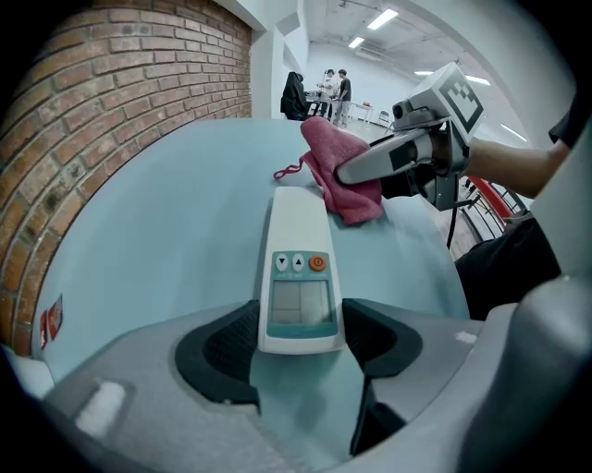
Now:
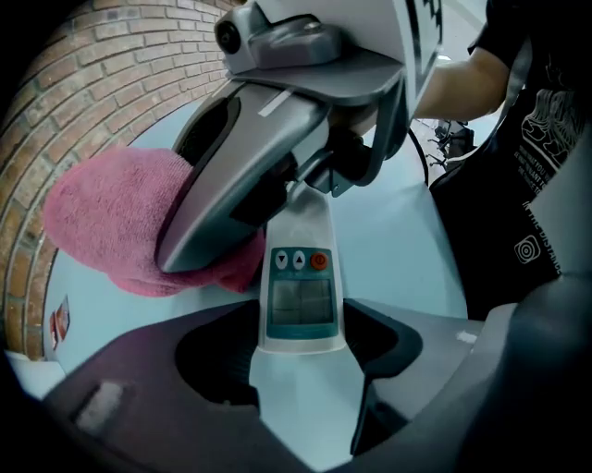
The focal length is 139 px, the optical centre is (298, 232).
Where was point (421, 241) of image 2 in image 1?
[415, 241]
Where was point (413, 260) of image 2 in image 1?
[408, 258]
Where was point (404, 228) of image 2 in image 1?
[398, 230]
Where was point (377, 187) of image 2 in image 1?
hidden
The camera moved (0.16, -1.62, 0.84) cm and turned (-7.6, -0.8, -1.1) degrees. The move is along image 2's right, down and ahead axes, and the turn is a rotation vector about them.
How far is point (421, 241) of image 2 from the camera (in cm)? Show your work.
In image 1: (415, 241)
Lens distortion: too large to triangulate
Estimated depth ~ 14.1 cm
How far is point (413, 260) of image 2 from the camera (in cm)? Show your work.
In image 1: (408, 258)
Lens distortion: too large to triangulate
Estimated depth ~ 12.8 cm
